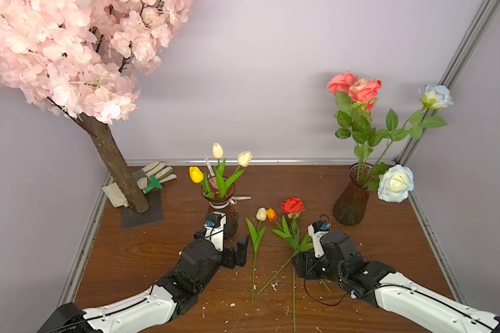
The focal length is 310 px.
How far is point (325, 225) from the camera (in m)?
0.765
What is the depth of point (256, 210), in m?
1.060
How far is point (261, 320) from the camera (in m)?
0.848
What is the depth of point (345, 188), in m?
0.976
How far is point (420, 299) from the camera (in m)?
0.519
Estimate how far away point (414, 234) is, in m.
1.038
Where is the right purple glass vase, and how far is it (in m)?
(349, 207), 0.978 m
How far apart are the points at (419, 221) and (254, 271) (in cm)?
61.7
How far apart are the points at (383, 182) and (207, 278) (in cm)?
46.2
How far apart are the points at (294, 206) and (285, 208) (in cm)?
3.1
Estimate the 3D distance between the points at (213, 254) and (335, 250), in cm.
26.4
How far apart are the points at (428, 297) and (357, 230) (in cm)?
52.1
